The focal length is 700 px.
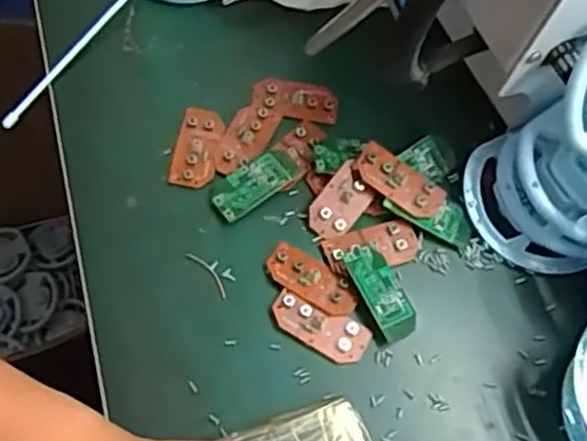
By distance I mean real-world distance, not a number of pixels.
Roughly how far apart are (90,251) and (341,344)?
0.555ft

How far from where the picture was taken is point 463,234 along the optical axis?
0.48 metres

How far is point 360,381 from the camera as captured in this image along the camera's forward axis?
0.43 m

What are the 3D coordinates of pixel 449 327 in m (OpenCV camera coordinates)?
(0.096, 0.067, 0.457)

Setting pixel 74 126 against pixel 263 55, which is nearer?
pixel 74 126

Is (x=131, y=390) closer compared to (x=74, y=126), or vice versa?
(x=131, y=390)

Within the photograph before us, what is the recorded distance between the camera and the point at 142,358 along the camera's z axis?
420 millimetres

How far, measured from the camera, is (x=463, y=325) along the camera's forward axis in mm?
459

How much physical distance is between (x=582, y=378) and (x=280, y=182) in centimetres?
20.8

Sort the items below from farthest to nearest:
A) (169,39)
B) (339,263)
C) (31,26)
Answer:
(31,26) > (169,39) > (339,263)

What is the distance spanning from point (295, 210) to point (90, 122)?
154mm

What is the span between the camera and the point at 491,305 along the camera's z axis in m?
0.47

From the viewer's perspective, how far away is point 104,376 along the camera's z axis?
0.42 metres

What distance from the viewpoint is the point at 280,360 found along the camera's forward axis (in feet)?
1.40

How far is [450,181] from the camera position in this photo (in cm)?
49.9

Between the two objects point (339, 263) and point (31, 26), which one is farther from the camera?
point (31, 26)

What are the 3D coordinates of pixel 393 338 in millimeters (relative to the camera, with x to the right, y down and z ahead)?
(60, 72, 440)

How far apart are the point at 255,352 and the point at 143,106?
7.54 inches

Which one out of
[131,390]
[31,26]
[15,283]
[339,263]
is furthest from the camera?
[15,283]

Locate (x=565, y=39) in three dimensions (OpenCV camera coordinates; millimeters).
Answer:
(148, -99, 409)

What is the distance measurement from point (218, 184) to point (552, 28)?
216mm

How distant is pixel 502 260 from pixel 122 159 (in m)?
0.26

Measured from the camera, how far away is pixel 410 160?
485 mm
